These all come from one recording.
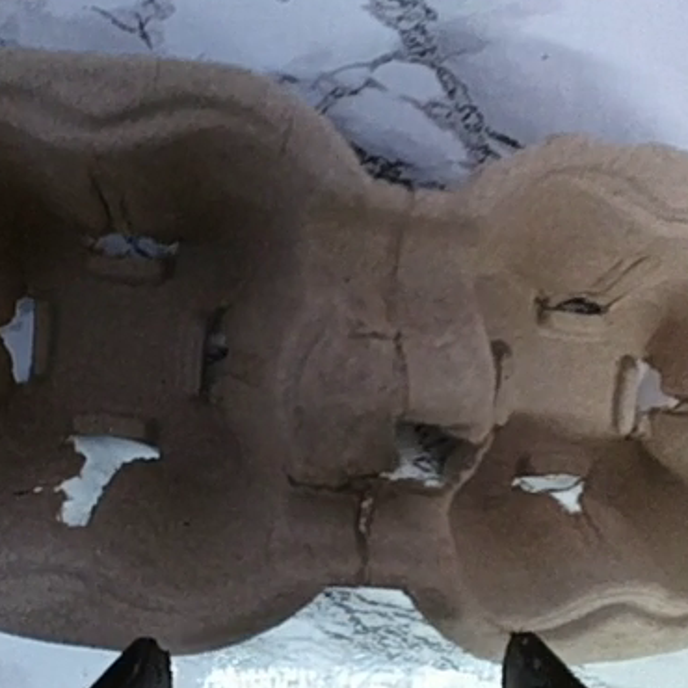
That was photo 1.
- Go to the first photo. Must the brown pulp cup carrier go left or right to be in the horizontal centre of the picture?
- left
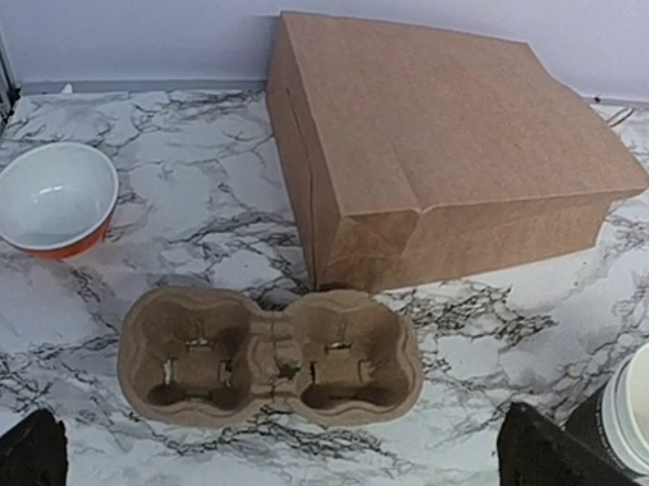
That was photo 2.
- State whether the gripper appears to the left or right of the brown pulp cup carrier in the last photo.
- right
